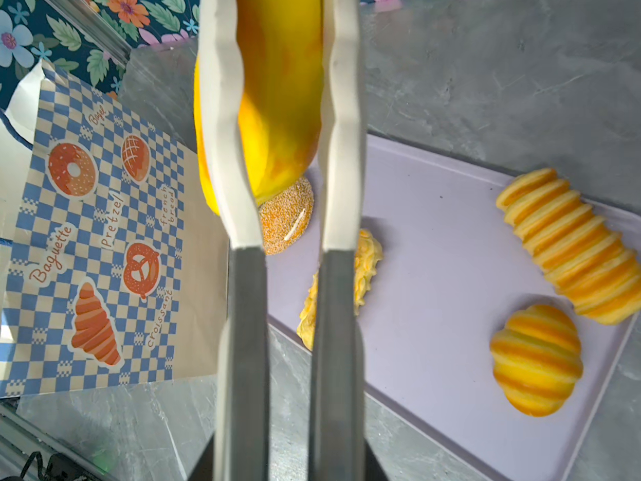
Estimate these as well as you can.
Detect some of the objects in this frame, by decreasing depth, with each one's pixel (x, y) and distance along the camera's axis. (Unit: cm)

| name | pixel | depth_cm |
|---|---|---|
| small yellow bread roll | [285, 217] | 43.1 |
| small yellow bread roll | [538, 364] | 29.5 |

